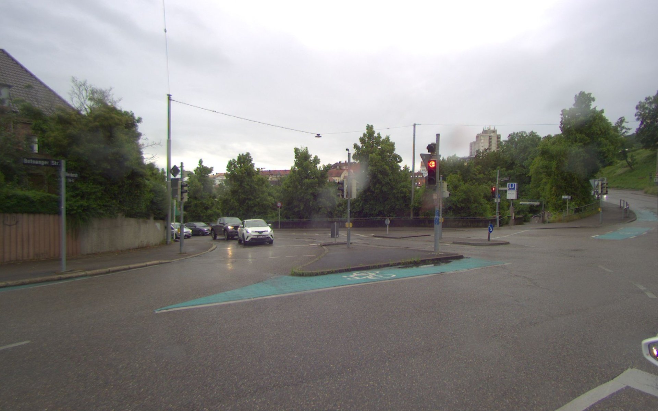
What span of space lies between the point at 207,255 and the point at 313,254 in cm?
427

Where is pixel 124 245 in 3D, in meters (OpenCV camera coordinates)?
(-9.78, 1.68, 15.95)

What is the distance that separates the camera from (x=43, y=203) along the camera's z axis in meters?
12.1

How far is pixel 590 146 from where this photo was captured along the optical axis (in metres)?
32.2

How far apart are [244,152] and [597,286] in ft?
141

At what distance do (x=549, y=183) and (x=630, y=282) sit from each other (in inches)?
1180

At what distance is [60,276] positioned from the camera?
8630 millimetres

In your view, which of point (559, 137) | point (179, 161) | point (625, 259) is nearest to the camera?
point (625, 259)

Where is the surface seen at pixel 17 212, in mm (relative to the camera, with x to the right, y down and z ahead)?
(-10513, 130, 11293)

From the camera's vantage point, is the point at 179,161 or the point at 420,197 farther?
the point at 420,197

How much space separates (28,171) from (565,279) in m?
26.3

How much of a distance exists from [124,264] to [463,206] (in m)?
26.3

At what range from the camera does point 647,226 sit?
20.2 metres

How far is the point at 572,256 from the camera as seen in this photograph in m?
10.5

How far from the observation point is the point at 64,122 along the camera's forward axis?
11940 millimetres

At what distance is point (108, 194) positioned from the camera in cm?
1445

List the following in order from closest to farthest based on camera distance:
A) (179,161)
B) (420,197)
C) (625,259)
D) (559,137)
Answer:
(625,259) → (179,161) → (420,197) → (559,137)

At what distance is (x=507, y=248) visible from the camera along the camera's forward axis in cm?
1301

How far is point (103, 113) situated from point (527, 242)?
17.6m

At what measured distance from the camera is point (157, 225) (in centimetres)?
1972

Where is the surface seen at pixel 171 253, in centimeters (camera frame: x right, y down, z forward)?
(-662, 182, 1396)

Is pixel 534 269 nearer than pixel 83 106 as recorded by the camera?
Yes

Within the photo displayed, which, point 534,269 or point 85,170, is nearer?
point 534,269
